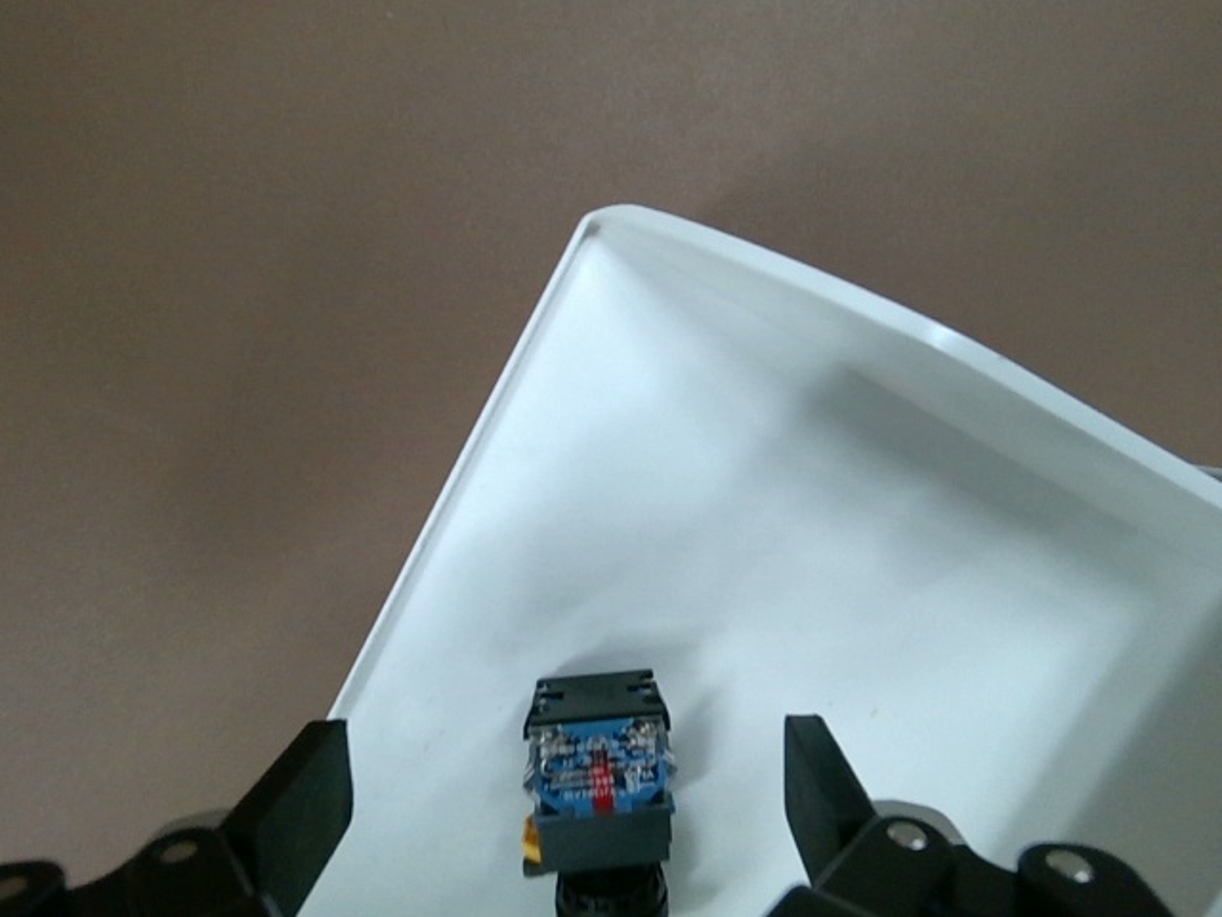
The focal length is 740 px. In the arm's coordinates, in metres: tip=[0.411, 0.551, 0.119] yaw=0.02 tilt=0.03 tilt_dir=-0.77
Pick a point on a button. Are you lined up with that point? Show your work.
Button: at (600, 763)
Where the gripper would land: (569, 686)
Gap right in the image ≈ 0.008 m
Gap up in the image ≈ -0.014 m
Image right, in the arm's axes = (cos(yaw), sin(yaw)) = (cos(0.02), sin(0.02)) = (1.000, 0.020)
Image up, in the arm's axes = (-sin(yaw), cos(yaw)) = (-0.020, 1.000)
Move = gap right × image right + gap up × image up = 0.008 × (1.000, 0.020) + (-0.014) × (-0.020, 1.000) = (0.008, -0.014) m
Goal = tip + move = (0.411, 0.551) + (0.008, -0.014) = (0.419, 0.537) m
Distance to move = √(0.008² + (-0.014)²) = 0.016 m
Lined up (within 0.02 m)? 0.016 < 0.02, so yes
